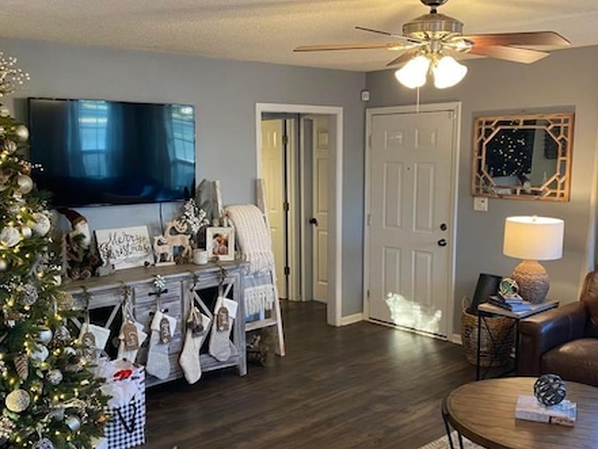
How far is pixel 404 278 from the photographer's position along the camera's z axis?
591 centimetres

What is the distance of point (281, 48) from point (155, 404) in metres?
2.62

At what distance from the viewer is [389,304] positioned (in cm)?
607

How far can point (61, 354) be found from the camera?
3.11 meters

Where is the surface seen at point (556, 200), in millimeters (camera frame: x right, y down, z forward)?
(1928, -179, 4784)

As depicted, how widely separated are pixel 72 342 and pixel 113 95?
199 cm

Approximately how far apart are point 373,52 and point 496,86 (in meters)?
1.11

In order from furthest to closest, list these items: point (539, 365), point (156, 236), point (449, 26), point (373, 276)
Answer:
point (373, 276), point (156, 236), point (539, 365), point (449, 26)

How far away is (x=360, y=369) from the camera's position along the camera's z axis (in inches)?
191

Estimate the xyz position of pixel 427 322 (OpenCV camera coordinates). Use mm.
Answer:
(1178, 895, 5770)

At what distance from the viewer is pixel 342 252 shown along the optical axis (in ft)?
20.0

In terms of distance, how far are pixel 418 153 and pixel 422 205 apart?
46cm

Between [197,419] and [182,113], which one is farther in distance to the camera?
[182,113]

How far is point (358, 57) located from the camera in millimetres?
5030

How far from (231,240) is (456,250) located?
6.41 ft

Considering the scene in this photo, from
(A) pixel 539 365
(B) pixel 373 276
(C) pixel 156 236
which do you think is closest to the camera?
(A) pixel 539 365

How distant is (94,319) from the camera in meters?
4.22

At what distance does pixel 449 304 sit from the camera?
18.2 ft

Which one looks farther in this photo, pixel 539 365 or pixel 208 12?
pixel 539 365

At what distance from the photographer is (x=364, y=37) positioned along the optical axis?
13.4 feet

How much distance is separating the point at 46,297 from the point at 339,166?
3444 millimetres

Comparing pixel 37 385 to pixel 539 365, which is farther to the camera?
pixel 539 365

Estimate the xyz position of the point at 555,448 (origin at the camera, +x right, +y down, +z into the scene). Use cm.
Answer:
(105, 92, 257)
